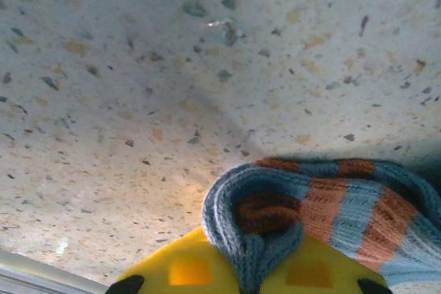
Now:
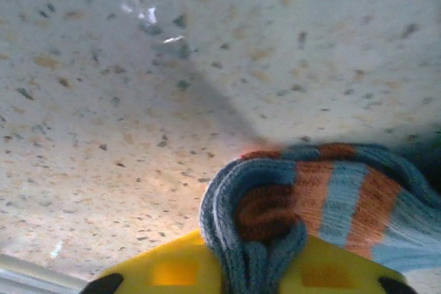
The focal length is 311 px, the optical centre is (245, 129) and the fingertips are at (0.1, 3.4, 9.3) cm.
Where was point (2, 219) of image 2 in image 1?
[17, 218]
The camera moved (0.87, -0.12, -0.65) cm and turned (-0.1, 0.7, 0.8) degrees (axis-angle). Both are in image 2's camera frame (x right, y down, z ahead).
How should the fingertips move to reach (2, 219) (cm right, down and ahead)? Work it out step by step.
In image 1: (17, 218)
Lens distortion: small
Corrected for the turn = (17, 218) rotated by (0.1, -0.7, -0.8) degrees = (13, 221)
Disparity in x = 13 - 2 = 11 px
Pixels from centre = 13 - 245 = -232 px
Depth = (focal length * move right - pixels from centre * move ahead) / disparity = (311 * 0.87 - (-232) * (-0.65)) / 11 = (270.57 - 150.8) / 11 = 119.77 / 11 = 10.9 cm
Right of the camera = (x - centre x) * depth / focal length = (2 - 245) * 10.9 / 311 = -8.5 cm
Down from the camera = (y - centre y) * depth / focal length = (219 - 129) * 10.9 / 311 = 3.2 cm
From the fingertips = (right, down, depth) - fingertips = (-8.5, 3.2, 10.9) - (0.1, 3.4, 9.3) = (-8.6, -0.2, 1.6) cm
Would the fingertips close on that exact spot? no
